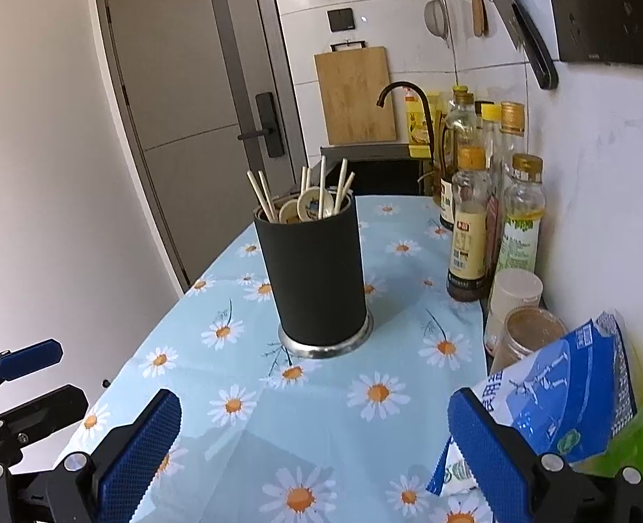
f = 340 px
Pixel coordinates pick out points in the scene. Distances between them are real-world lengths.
The spot at <310, 217> lies at a distance from the spot at <39, 269> of about 1351 millimeters.
The spot at <364, 341> lies at a distance from the spot at <145, 123> of about 1579 millimeters.
The spot at <419, 187> lies at a distance from the spot at <441, 216> of about 554 millimeters.
